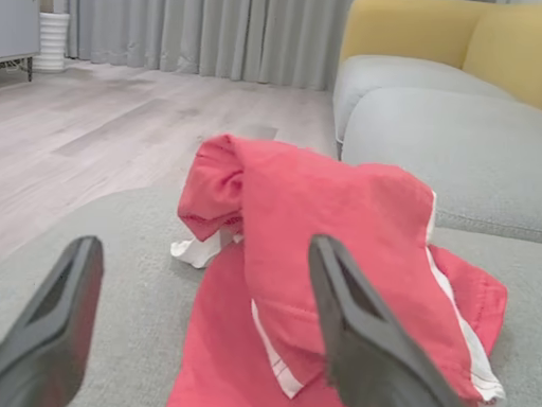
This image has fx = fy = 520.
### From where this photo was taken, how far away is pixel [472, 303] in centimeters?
around 33 cm

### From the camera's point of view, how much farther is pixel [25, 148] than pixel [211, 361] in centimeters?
around 146 cm

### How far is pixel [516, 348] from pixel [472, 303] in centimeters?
around 4 cm

